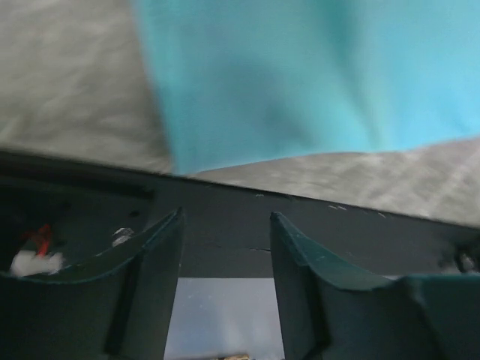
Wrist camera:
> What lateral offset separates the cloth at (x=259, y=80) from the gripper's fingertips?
right: 1.6 centimeters
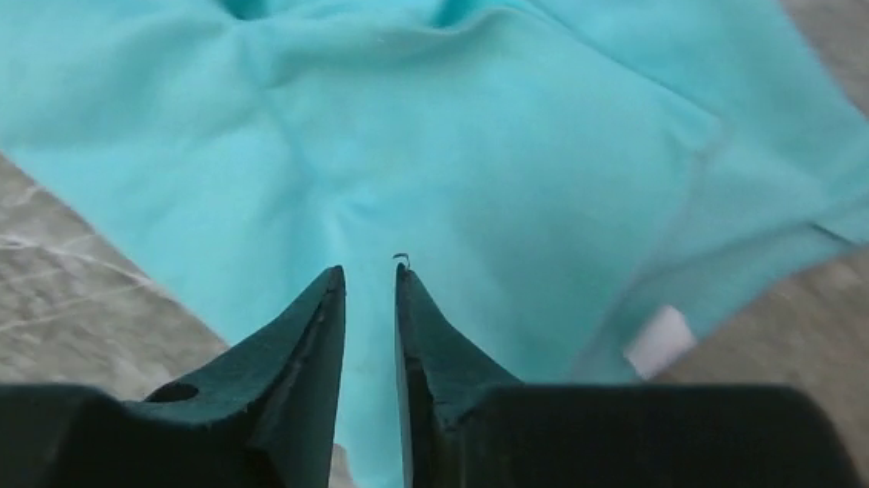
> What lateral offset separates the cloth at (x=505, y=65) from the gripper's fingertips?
right: 4.4 centimeters
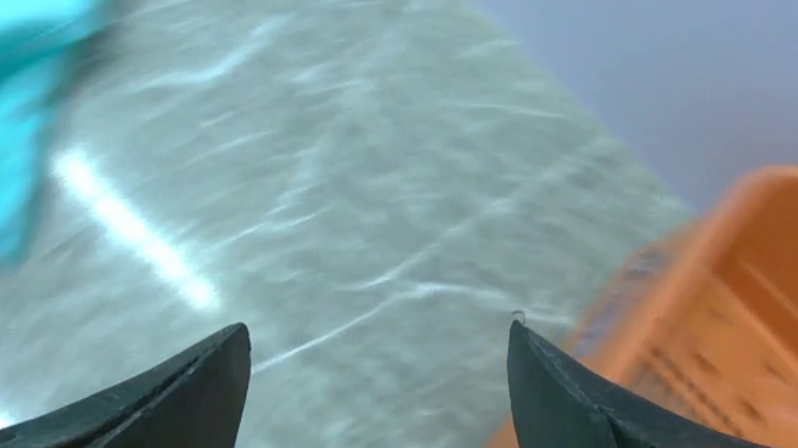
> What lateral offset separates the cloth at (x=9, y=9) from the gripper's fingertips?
left: 27.5 centimeters
